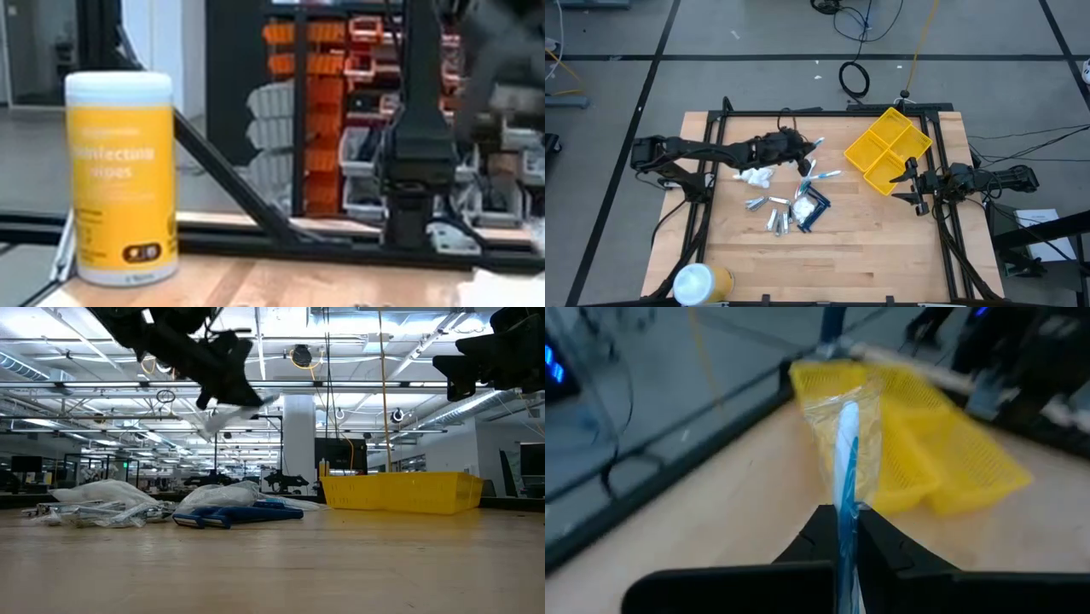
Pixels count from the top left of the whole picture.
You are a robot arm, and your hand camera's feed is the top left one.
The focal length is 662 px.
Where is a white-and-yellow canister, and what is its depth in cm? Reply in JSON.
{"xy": [121, 177], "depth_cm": 66.1}
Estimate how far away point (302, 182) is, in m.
2.862
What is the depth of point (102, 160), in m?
0.656
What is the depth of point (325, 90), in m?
2.799
